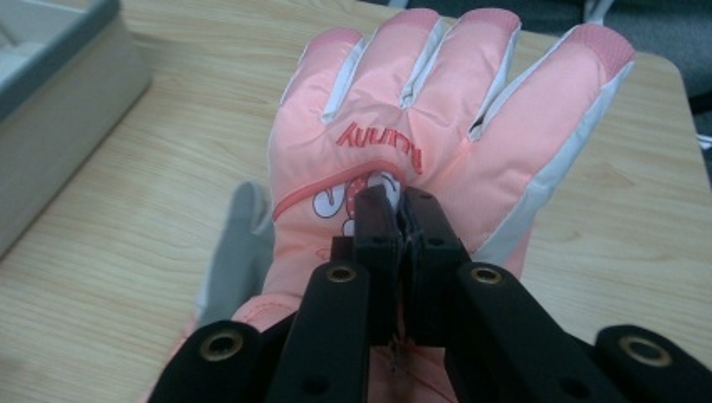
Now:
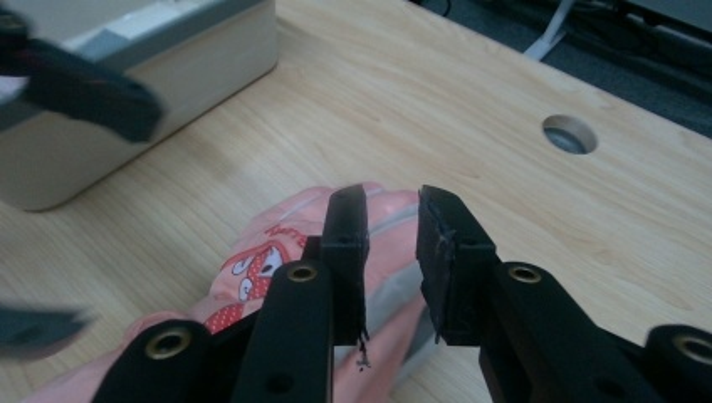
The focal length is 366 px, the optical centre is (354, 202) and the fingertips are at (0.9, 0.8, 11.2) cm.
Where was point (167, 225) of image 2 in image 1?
[99, 263]
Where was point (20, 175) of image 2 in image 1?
out of view
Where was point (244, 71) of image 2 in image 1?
[119, 96]
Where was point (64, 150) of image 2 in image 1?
out of view
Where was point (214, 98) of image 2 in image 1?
[99, 131]
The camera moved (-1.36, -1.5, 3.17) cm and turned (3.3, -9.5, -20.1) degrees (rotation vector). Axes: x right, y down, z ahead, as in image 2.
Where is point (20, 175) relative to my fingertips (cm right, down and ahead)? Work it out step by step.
Same point in image 1: out of view, so can't triangulate
Depth ≈ 22.4 cm
Right of the camera ≈ -20.6 cm
Down from the camera ≈ -1.7 cm
From the fingertips = (right, down, depth) − fingertips = (-20.6, -1.7, 22.4) − (0.9, 0.8, 11.2) = (-21.5, -2.5, 11.2) cm
Would closing now pinch that exact spot? no
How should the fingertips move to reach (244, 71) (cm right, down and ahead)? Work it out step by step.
Same point in image 1: (119, 96)
Lens distortion: small
Without the rotation = (119, 96) rotated by (-3.3, 9.5, 20.1) degrees = (240, 68)
Disparity in x = 240 − 244 = -4 px, too small to triangulate
Depth ≈ 31.8 cm
Right of the camera = (x − centre x) × depth / focal length = (244 − 354) × 31.8 / 366 = -9.6 cm
Down from the camera = (y − centre y) × depth / focal length = (71 − 202) × 31.8 / 366 = -11.4 cm
From the fingertips = (right, down, depth) − fingertips = (-9.6, -11.4, 31.8) − (0.9, 0.8, 11.2) = (-10.5, -12.2, 20.6) cm
Would closing now pinch that exact spot? no
